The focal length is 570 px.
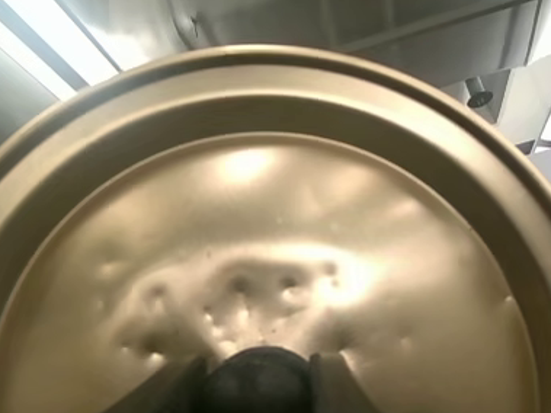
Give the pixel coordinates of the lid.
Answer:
(290,198)

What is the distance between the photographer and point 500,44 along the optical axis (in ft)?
6.746

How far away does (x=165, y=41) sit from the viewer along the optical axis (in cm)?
192.7

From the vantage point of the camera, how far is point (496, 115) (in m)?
2.725

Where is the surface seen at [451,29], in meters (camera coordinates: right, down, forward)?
(0.615, -0.616, 1.974)

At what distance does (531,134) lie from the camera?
290.5cm

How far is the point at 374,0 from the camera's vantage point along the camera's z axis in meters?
1.838

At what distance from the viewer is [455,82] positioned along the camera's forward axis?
223.6 centimetres

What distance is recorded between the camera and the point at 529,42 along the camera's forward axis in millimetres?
2063

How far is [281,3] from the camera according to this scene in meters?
1.829
